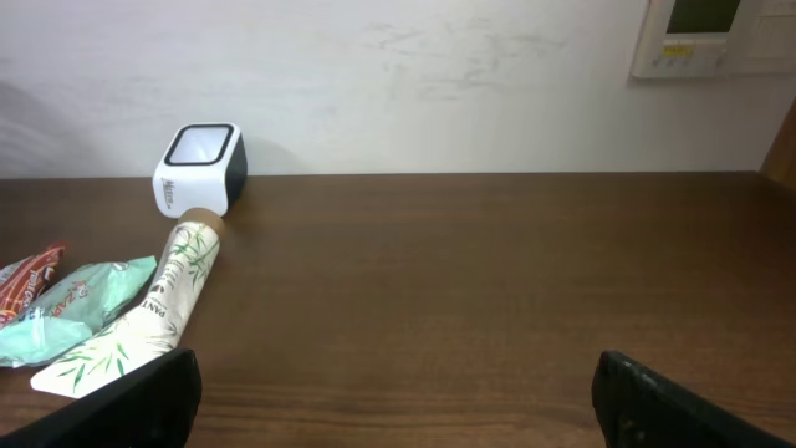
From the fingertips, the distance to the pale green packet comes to 32.7 centimeters.
